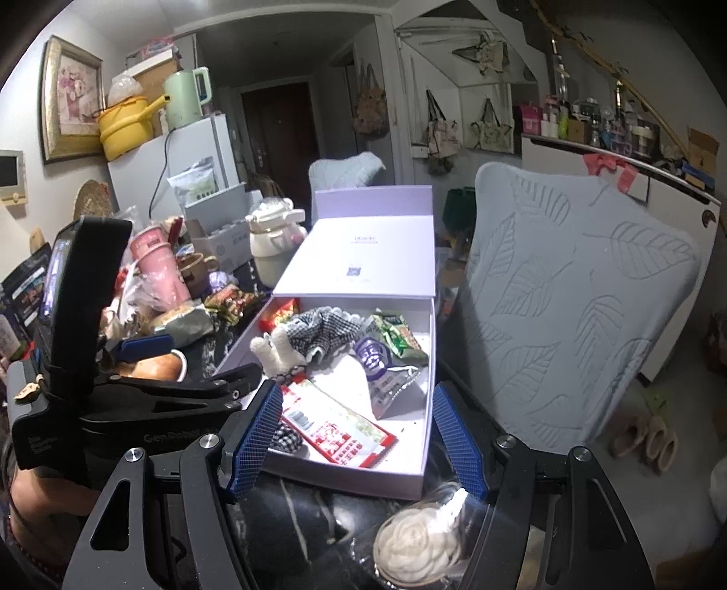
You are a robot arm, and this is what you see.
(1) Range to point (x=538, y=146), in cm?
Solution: 108.8 centimetres
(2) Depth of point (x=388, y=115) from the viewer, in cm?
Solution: 165.2 centimetres
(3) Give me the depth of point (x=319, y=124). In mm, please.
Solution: 3190 millimetres
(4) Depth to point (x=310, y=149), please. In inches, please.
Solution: 132.3 inches
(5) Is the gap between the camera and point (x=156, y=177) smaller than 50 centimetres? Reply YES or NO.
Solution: NO
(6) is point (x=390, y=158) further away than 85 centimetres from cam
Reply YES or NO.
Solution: YES
